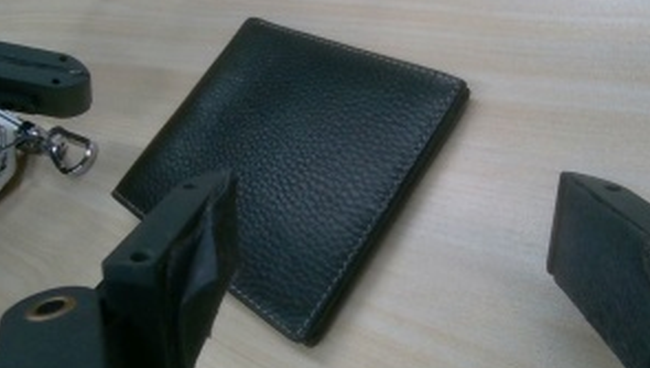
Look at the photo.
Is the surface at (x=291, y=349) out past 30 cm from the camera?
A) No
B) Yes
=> A)
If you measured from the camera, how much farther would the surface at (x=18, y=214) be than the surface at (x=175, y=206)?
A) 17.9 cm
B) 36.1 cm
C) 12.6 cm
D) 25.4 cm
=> A)
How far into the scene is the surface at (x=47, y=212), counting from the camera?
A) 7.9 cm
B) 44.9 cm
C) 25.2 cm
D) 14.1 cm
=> C)
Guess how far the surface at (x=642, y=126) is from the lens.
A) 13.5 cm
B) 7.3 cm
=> A)
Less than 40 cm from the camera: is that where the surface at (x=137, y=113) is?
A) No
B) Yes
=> B)
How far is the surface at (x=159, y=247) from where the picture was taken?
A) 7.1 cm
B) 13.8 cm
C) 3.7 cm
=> A)
